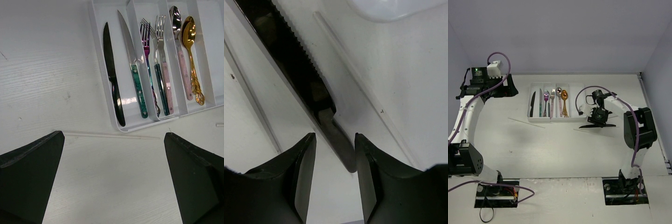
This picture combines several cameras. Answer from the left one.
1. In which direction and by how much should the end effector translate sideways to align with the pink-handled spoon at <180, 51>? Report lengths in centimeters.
right 14.0
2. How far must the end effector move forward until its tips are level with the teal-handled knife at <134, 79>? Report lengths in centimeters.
22.1
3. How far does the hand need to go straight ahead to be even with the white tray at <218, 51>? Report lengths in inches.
13.3
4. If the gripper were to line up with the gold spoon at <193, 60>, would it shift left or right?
right
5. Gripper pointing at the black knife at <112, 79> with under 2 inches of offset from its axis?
No
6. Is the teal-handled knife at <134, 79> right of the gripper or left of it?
right
